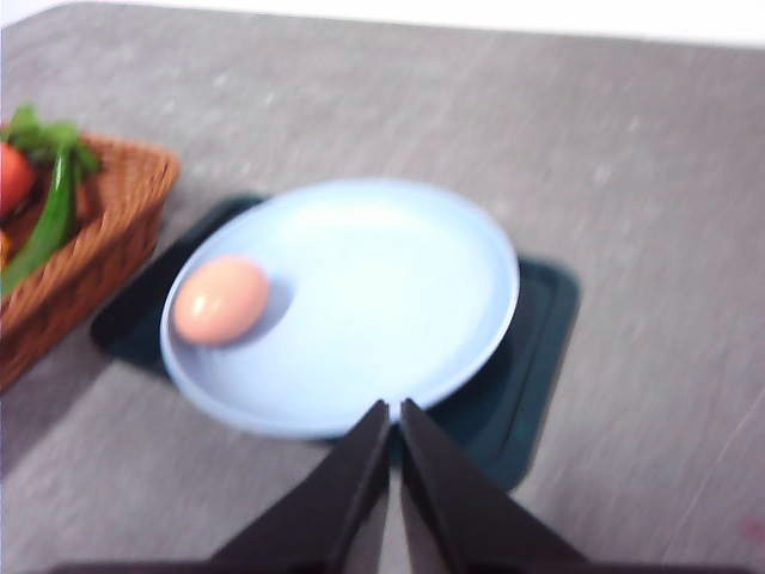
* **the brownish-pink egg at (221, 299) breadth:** 5.6 centimeters
